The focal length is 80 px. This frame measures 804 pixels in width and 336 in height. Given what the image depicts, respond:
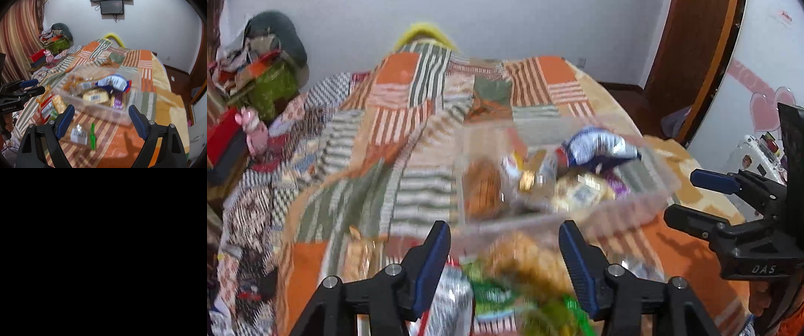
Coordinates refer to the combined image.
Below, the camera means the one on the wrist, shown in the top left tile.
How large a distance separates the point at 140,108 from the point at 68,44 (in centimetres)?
191.5

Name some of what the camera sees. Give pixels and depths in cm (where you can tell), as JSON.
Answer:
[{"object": "pink toy", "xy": [48, 57], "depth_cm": 88.8}, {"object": "white barcode label", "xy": [79, 135], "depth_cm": 13.6}, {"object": "clear plastic bin", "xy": [103, 112]}, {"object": "blue-and-white bag", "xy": [113, 81], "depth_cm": 21.3}, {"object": "yellow packet", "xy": [95, 97], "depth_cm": 23.2}]

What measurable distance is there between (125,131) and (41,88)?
22.4cm

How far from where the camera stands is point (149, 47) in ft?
4.002

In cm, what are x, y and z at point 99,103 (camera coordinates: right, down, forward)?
(-0.4, 4.8, 21.8)

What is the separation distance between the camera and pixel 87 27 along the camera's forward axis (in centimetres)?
127.0

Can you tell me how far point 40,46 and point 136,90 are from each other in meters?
1.959

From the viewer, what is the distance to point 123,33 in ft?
3.932

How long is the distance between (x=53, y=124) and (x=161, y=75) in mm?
560

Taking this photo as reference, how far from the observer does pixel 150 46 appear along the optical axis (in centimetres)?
119.9

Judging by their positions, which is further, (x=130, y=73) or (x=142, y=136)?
(x=130, y=73)

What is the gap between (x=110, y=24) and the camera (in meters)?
1.137

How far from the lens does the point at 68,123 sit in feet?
0.275

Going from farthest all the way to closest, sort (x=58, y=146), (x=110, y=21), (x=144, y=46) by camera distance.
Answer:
(x=144, y=46) > (x=110, y=21) > (x=58, y=146)

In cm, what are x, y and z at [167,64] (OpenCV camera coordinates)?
(147.8, -47.4, 129.2)

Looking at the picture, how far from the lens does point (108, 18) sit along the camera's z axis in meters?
1.053

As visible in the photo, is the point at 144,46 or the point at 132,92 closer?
the point at 132,92

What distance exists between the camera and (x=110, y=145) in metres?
0.153
